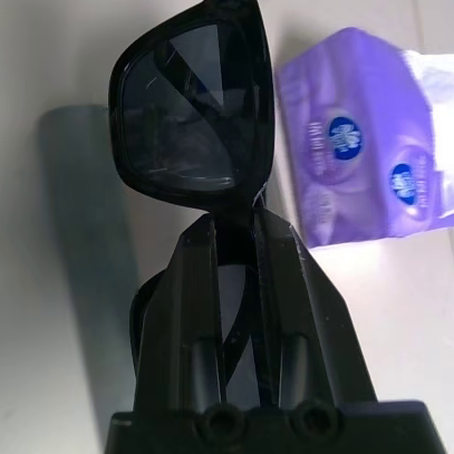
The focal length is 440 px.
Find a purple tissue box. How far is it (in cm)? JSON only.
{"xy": [357, 109], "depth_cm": 24.0}
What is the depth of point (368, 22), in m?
0.384
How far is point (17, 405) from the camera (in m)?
0.156
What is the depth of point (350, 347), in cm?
8.1
